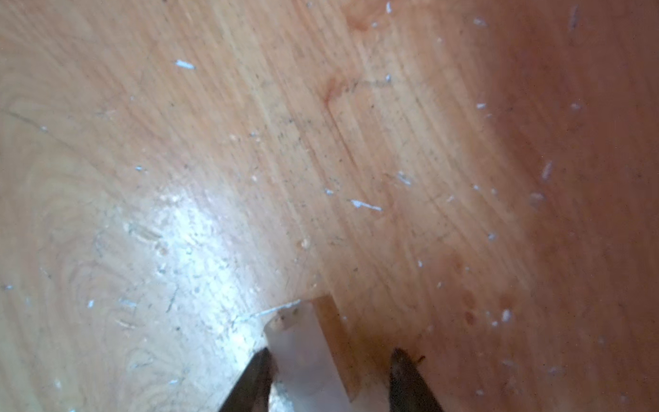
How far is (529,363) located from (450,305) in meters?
0.029

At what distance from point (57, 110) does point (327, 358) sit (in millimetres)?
110

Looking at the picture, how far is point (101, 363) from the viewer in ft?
0.356

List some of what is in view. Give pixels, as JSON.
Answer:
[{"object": "small clear plastic pen cap", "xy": [308, 363]}]

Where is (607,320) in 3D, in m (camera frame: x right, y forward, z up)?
(0.082, 0.097, -0.031)

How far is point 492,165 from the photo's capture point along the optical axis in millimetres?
92

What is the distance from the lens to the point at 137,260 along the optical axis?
103 millimetres

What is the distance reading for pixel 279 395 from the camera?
0.106m

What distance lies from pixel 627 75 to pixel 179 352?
154 millimetres

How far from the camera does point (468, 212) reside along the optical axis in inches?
3.73

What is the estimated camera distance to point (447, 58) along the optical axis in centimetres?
8.9

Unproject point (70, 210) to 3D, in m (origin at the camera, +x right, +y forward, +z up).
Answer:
(-0.083, 0.102, -0.001)

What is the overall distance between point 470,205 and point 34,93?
0.138 metres

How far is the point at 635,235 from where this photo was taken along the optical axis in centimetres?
9.3

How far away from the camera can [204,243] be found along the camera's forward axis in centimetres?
10.1
